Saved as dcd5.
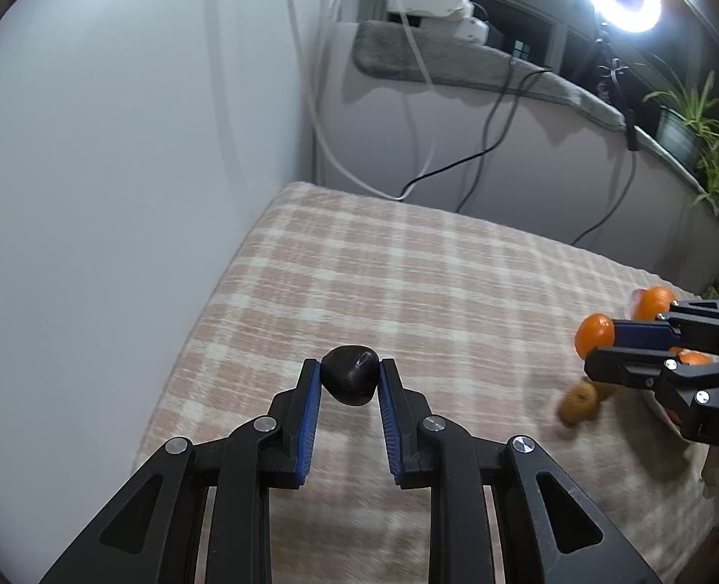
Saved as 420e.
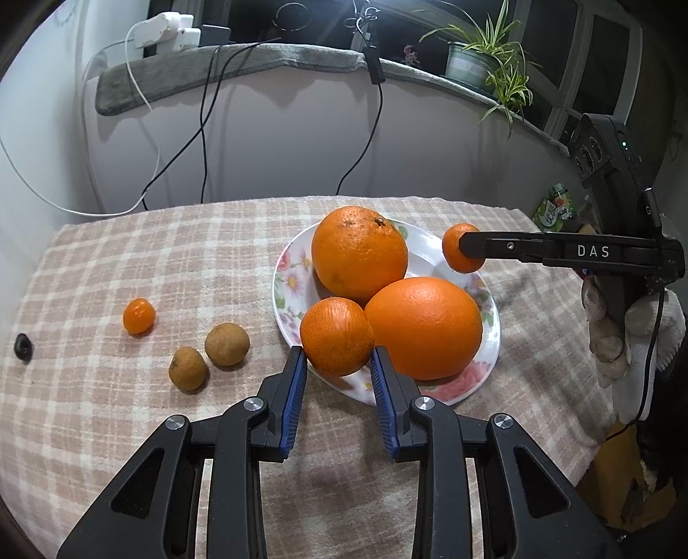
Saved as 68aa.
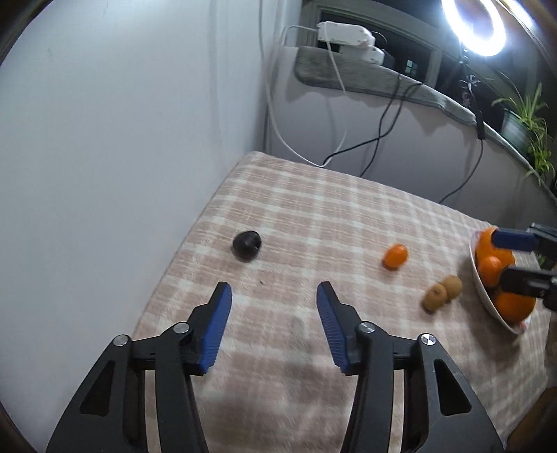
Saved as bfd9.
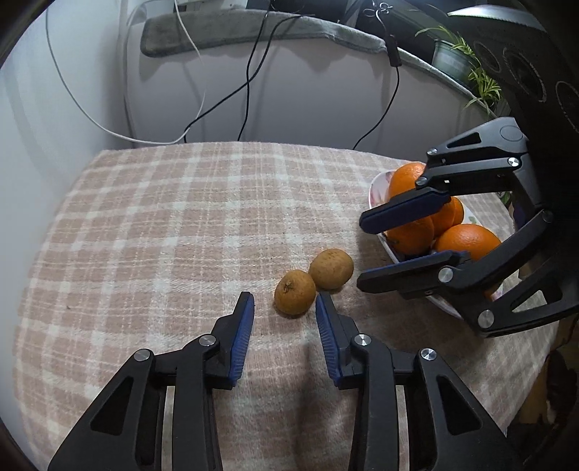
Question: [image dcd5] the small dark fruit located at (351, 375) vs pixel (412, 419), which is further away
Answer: My answer is the small dark fruit located at (351, 375).

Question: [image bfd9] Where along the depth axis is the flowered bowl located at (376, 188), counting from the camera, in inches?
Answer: It's roughly 7.4 inches from the lens.

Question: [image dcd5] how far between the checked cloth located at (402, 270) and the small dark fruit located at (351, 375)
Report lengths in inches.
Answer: About 5.1 inches.

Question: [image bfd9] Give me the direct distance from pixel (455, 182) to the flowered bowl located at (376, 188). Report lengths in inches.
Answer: Close to 3.7 inches.

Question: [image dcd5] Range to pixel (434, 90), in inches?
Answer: Estimated at 12.8 inches.

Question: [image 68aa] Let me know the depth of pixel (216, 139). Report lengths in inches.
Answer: 8.6 inches, roughly.

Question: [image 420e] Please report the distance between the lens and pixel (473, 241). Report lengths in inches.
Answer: Close to 6.5 inches.

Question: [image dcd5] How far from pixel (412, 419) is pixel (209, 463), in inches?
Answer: approx 2.4 inches

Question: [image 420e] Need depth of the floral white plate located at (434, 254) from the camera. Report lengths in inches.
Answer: The depth is 9.4 inches.

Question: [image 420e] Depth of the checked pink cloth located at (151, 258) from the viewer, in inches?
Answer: 8.1 inches.

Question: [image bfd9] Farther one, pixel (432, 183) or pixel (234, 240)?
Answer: I'd go with pixel (234, 240).

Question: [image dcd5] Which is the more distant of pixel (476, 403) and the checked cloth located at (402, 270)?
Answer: That would be the checked cloth located at (402, 270).

